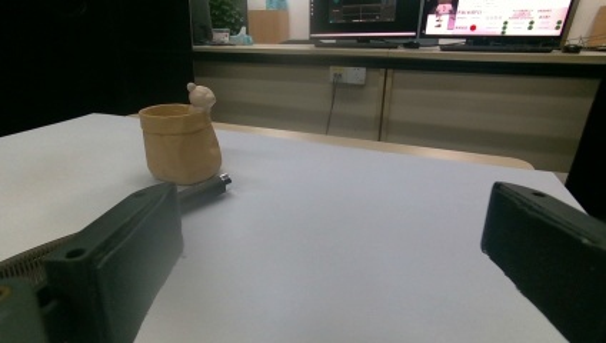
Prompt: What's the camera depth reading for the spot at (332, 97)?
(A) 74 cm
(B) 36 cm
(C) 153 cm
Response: C

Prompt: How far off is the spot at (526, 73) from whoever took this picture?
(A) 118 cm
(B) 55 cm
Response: A

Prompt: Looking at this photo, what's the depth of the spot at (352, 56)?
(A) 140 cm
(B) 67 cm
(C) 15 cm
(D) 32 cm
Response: A

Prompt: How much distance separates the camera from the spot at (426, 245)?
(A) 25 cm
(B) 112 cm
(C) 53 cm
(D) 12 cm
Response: A

